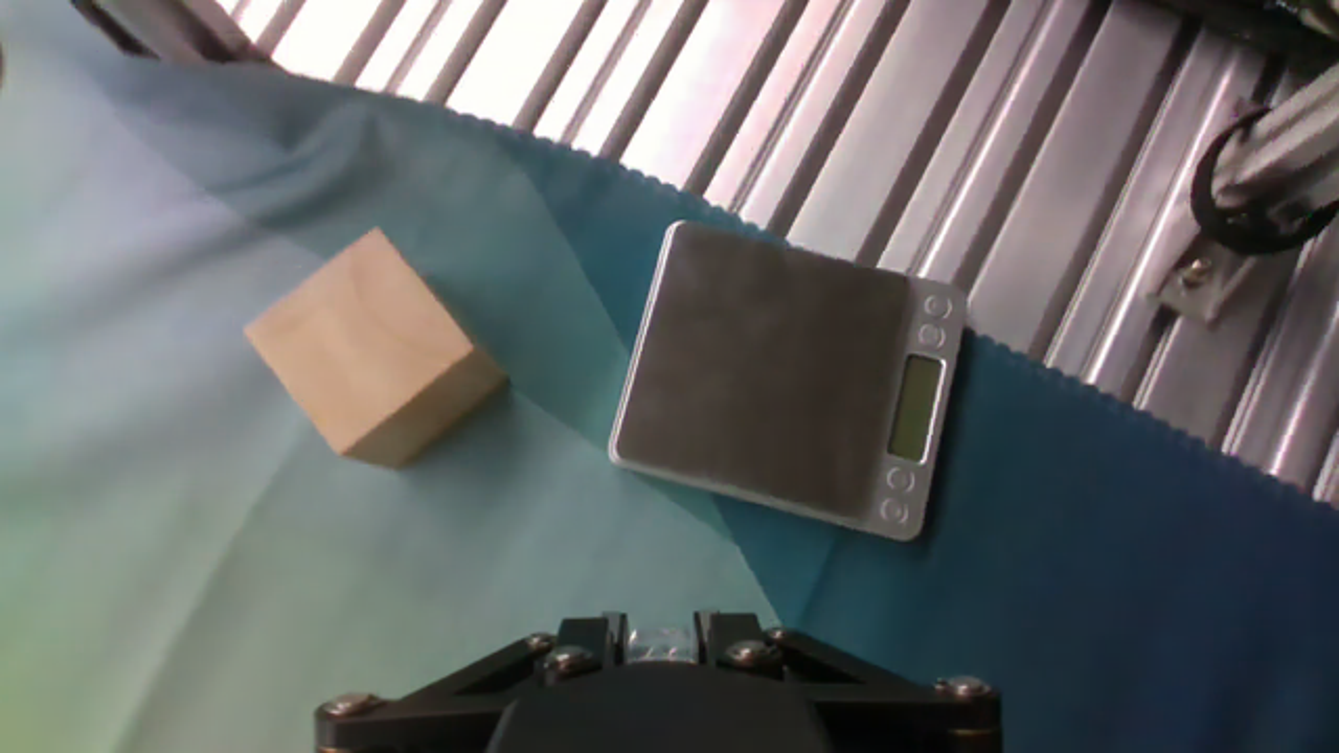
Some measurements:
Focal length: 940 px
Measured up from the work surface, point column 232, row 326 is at zero centimetres.
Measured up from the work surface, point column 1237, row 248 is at three centimetres.
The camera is thirty-eight centimetres above the work surface.
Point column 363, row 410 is six centimetres above the work surface.
